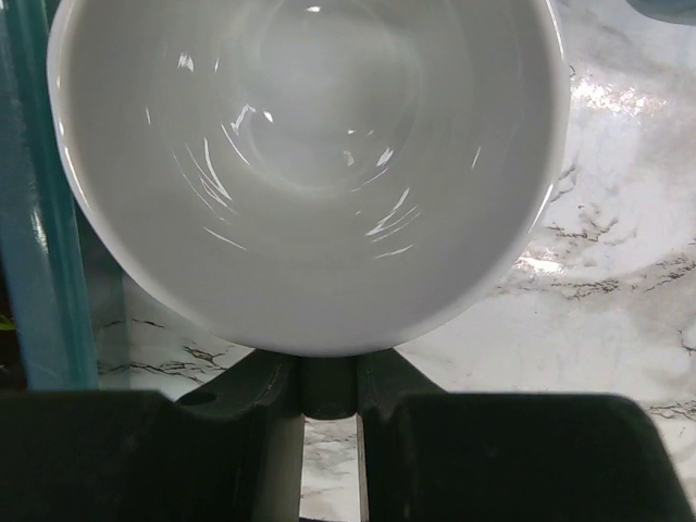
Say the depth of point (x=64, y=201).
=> 8.5 centimeters
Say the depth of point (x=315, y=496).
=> 23.6 centimeters
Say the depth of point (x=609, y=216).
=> 17.9 centimeters
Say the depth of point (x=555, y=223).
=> 17.9 centimeters
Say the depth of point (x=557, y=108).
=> 8.2 centimeters
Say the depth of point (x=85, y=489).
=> 3.0 centimeters
